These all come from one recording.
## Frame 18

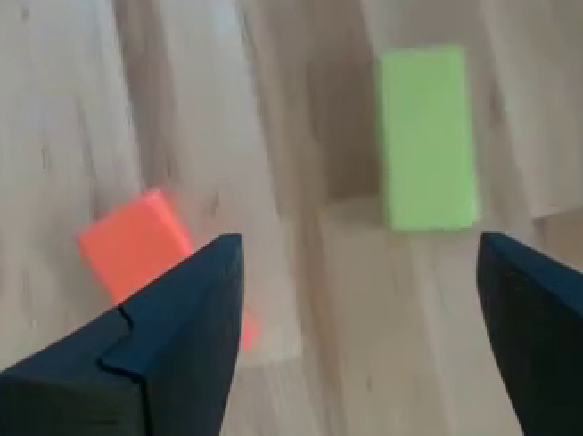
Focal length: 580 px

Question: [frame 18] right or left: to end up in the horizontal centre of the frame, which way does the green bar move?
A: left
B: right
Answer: A: left

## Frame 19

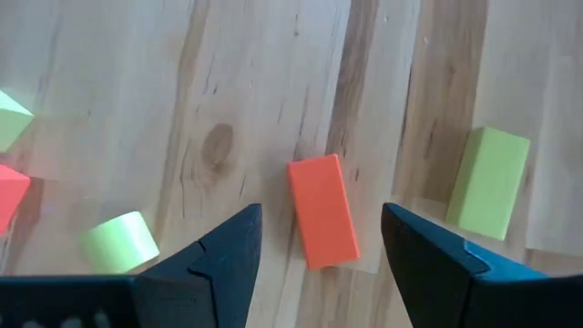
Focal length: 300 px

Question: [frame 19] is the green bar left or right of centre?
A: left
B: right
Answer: A: left

